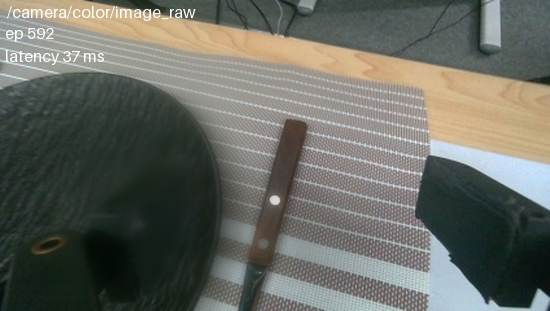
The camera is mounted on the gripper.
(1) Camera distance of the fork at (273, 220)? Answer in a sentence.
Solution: In this image, the depth of the fork at (273, 220) is roughly 16.7 cm.
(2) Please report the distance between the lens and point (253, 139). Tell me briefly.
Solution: Point (253, 139) sits 20.4 cm from the camera.
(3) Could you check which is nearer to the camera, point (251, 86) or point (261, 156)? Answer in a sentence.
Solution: Comparing how far point (251, 86) and point (261, 156) are from the camera, the nearer is point (261, 156).
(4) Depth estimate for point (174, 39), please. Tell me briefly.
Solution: Looking through the camera, point (174, 39) is about 27.9 cm away.
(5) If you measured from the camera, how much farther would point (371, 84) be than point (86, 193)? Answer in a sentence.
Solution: Along the depth axis, point (371, 84) lies beyond point (86, 193) by 6.6 cm.
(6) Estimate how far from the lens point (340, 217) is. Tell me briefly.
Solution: Looking through the camera, point (340, 217) is about 17.7 cm away.
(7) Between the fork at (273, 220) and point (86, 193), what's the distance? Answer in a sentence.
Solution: The direct distance between the fork at (273, 220) and point (86, 193) works out to 11.8 cm.
